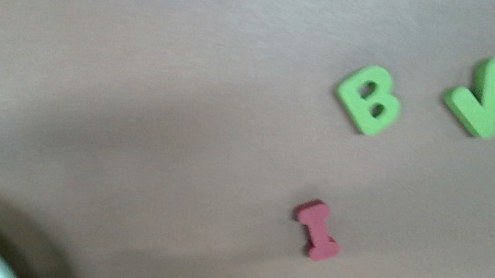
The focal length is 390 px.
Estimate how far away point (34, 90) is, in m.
0.20
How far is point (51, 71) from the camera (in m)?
0.20
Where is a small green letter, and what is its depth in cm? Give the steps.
Location: (368, 99)
Edges: (356, 72), (388, 126)
Apparent size = sqrt((388 - 356)^2 + (126 - 72)^2) = 63 px
Real size ≈ 3.3 cm
Distance = focal length * real size / apparent size = 390 * 3.3 / 63 = 20.4 cm
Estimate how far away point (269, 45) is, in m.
0.19
